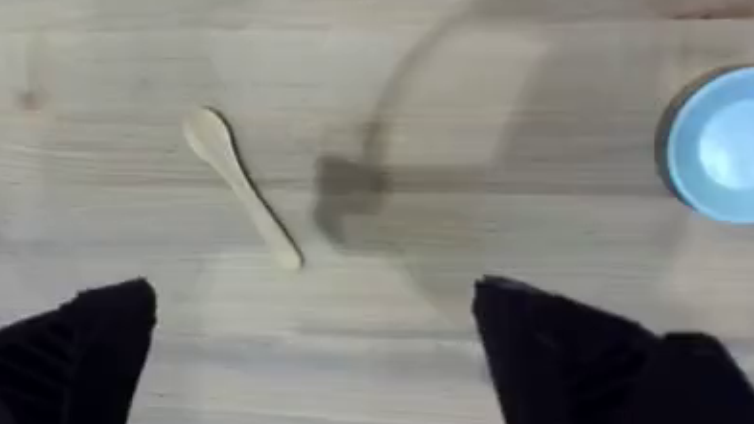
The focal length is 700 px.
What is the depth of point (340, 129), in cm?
40.1
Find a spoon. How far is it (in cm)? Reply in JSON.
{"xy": [240, 185], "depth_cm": 41.4}
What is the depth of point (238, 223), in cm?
42.4
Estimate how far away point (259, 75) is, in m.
0.402
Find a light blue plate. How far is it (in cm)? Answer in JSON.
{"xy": [747, 142], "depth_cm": 36.3}
